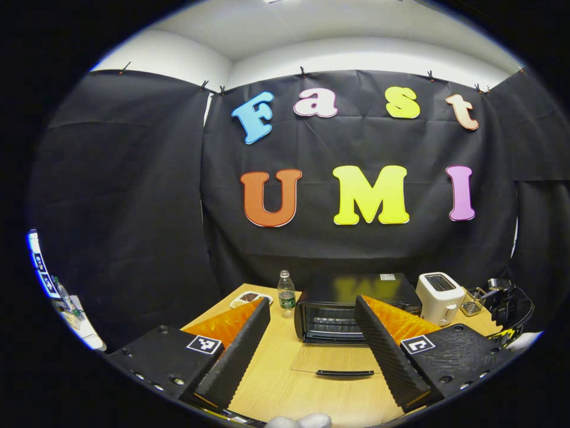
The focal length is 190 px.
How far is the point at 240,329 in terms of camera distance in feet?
0.30

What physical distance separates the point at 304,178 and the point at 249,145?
0.36m

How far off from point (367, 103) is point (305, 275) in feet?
3.25

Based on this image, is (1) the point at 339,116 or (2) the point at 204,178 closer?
(1) the point at 339,116

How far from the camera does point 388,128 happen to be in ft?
2.29

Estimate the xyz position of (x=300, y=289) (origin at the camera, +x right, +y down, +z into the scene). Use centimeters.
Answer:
(6.4, 40.3, 82.3)

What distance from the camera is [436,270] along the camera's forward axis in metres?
0.62

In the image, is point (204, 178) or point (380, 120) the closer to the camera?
point (380, 120)

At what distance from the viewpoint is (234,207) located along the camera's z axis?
92.3 centimetres

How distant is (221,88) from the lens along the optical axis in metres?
0.95

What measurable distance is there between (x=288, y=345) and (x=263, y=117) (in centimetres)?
111.6

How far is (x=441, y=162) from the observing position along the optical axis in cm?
61.4

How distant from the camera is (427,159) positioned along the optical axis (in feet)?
2.12

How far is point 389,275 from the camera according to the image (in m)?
0.50

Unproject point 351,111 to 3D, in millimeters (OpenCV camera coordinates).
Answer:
(296, -568, 750)

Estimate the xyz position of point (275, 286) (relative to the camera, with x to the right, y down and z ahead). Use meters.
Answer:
(-0.056, 0.404, 0.871)

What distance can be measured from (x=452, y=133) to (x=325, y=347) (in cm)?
112.6

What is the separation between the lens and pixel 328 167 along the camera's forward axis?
31.64 inches

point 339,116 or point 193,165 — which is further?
point 193,165

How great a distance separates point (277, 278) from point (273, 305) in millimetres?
202

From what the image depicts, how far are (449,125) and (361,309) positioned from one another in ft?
3.34
